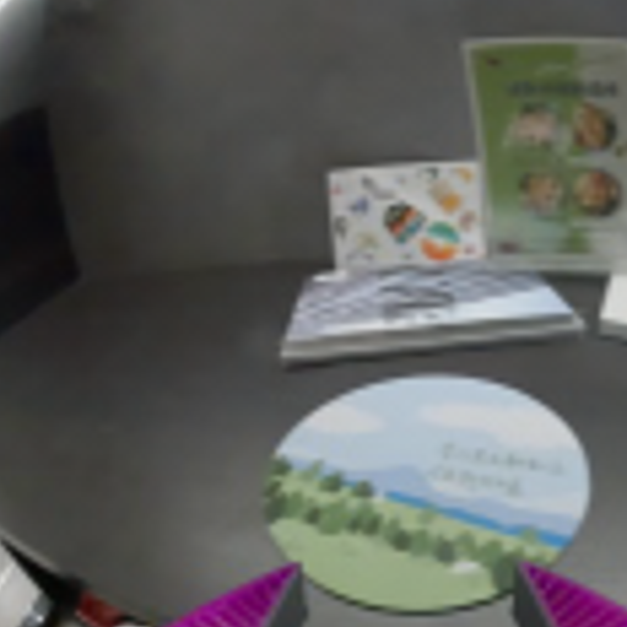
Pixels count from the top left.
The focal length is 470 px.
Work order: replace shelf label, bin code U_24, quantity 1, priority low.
What's the additional depth of point [499, 348] compared with the grey table at [121, 462] (centimeters)? Answer in JSON. Answer: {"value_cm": 5.9}
What is the depth value of the flat booklet at [424, 310] (centimeters)? Answer in JSON. Answer: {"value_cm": 50.2}
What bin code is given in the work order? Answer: The bin code given is U_24.
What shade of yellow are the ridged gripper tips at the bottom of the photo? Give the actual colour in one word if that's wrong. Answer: Purple
Which is further into the scene, the small card at [402, 213] or the taller leaflet at [559, 148]? Answer in JSON. Answer: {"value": "small card"}
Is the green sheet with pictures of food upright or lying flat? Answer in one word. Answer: Upright
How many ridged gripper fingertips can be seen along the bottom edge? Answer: Two fingertips
What depth does the camera see the round mat at [440, 489] at (centimeters)? Answer in JSON. Answer: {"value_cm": 27.2}
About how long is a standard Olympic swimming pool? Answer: A standard Olympic swimming pool is 50 metres long.
